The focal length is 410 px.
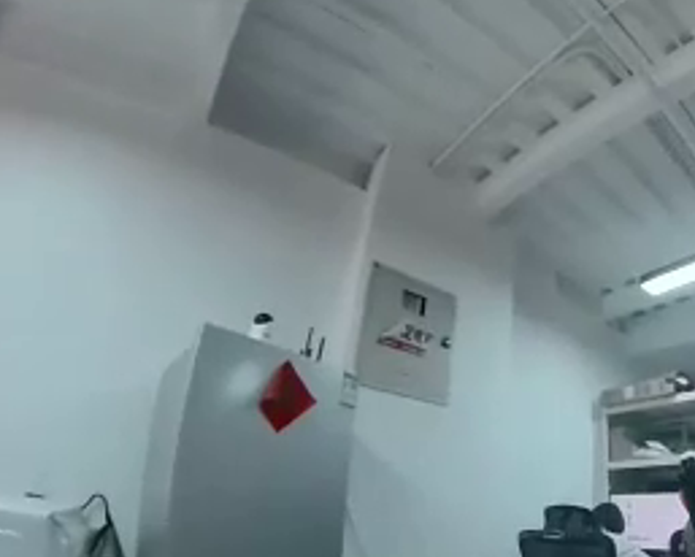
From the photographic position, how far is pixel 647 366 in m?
3.017

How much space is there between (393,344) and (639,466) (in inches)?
76.12

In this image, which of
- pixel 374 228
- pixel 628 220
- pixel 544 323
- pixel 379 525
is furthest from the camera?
pixel 544 323

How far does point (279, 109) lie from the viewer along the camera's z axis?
236.7cm

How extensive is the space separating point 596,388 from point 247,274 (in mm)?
2526

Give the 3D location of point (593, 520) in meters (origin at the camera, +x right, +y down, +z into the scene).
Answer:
(0.985, 1.000, 1.292)

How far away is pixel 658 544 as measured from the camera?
145.4 cm

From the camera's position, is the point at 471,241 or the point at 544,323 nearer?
the point at 471,241

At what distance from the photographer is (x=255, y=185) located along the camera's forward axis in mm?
2202

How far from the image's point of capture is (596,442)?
2424mm

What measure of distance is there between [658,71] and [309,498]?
210.2 cm

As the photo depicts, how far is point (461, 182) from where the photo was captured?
249.5 centimetres

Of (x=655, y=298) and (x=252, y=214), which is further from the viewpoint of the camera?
(x=655, y=298)

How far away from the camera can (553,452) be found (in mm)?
2223

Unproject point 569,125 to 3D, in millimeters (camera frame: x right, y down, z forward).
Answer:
(989, -819, 1880)

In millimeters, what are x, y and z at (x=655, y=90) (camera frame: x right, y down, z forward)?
(1082, -851, 1352)

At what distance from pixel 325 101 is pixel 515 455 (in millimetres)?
2185

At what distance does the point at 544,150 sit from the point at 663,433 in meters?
2.278

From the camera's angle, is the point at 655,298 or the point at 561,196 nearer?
the point at 561,196

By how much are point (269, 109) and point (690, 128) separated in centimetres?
212.4

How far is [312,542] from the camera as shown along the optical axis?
106.8cm

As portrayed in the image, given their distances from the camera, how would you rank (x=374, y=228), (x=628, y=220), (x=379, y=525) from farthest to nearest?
(x=628, y=220)
(x=374, y=228)
(x=379, y=525)

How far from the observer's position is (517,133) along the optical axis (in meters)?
2.105
